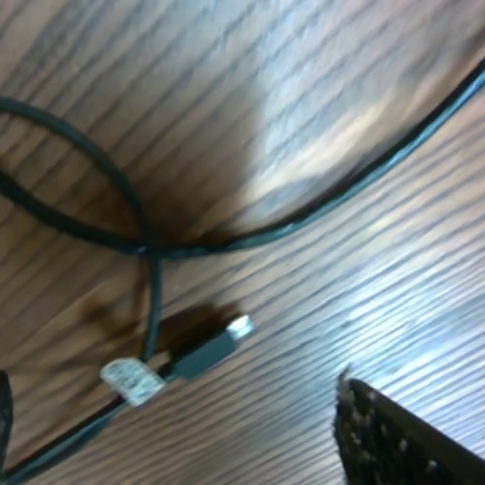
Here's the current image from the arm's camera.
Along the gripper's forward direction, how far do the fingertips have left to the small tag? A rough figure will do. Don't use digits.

Four centimetres

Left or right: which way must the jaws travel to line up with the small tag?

Left

